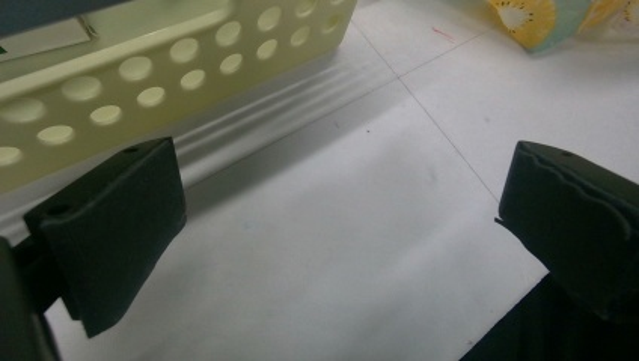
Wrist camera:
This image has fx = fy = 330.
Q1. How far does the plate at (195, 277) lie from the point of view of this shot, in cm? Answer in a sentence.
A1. I can't answer that: there isn't a plate in the photo.

Q2. How far away from the viewer does the spot at (484, 97) sit, in cm? Answer in a sentence.
A2. The distance between the lens and the spot at (484, 97) is 16.1 centimetres.

Q3. How far into the scene is the bag, counting from the camera, in cm? Answer in a sentence.
A3. The bag has a depth from the camera of 16.0 centimetres.

